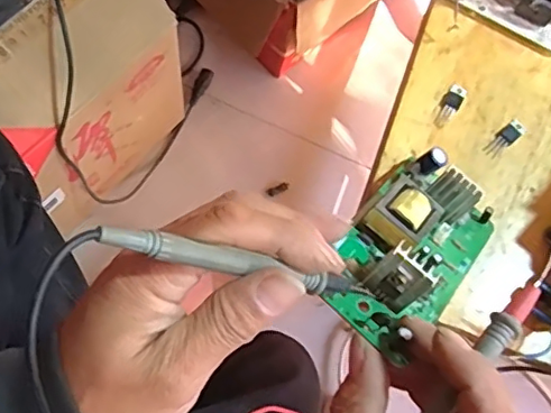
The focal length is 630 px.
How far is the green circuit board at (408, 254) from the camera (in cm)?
32.2
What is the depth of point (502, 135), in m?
0.382
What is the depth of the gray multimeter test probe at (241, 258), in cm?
25.7
